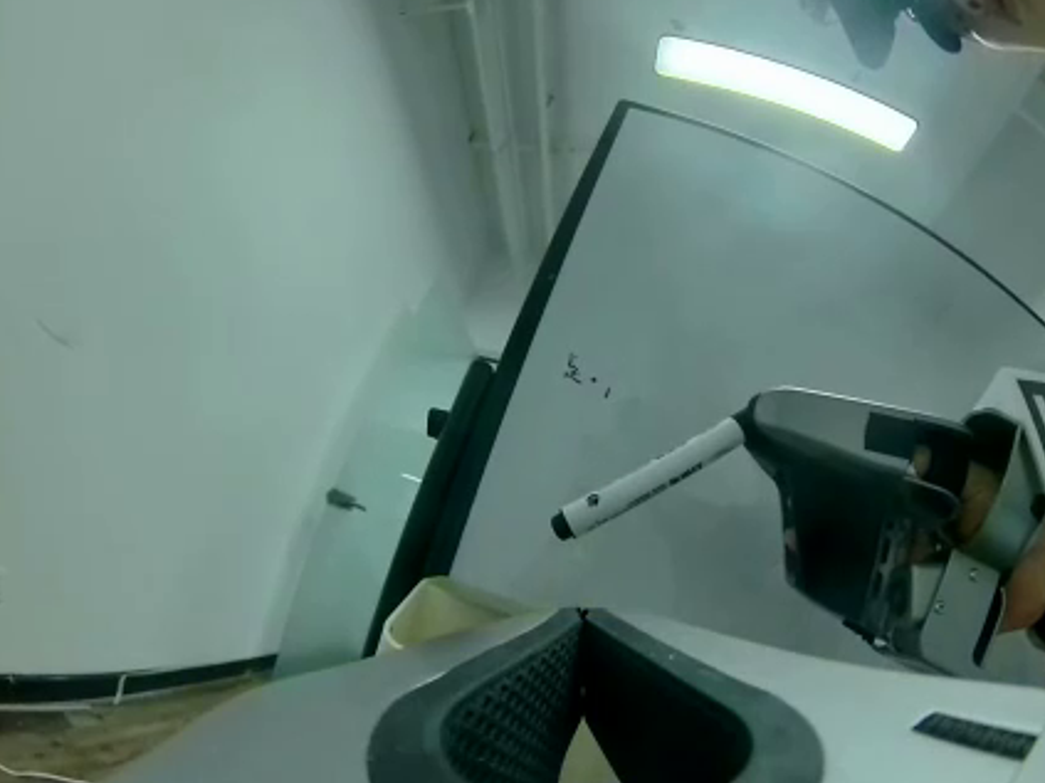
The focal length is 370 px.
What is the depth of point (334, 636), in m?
1.744
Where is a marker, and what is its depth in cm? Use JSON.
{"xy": [653, 477], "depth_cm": 18.4}
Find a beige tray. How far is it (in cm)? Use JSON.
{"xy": [438, 606], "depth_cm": 19.8}
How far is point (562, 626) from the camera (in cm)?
9.6
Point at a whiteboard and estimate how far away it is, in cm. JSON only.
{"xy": [779, 270], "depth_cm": 40.5}
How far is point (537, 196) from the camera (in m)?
2.401
